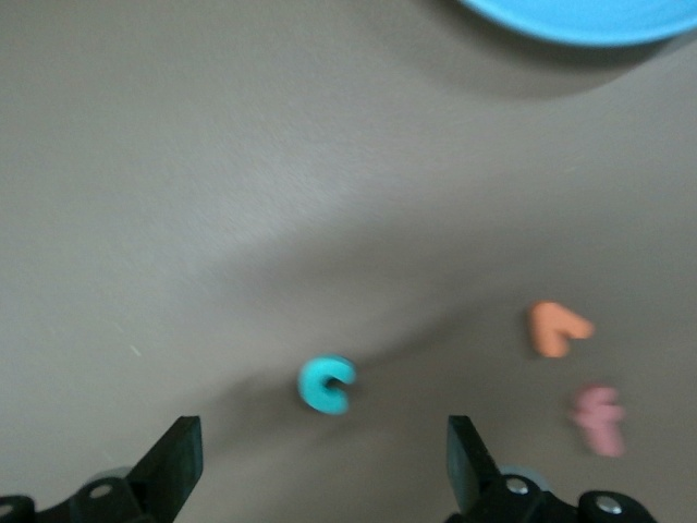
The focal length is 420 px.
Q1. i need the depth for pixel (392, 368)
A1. 19.6 centimeters

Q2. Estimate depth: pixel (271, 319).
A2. 19.3 centimeters

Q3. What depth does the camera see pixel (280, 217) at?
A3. 19.0 centimeters

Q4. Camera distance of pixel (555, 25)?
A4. 17.5 centimeters

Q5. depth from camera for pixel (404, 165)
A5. 18.9 centimeters

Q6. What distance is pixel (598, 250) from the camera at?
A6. 19.4 centimeters

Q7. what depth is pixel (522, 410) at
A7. 19.8 centimeters

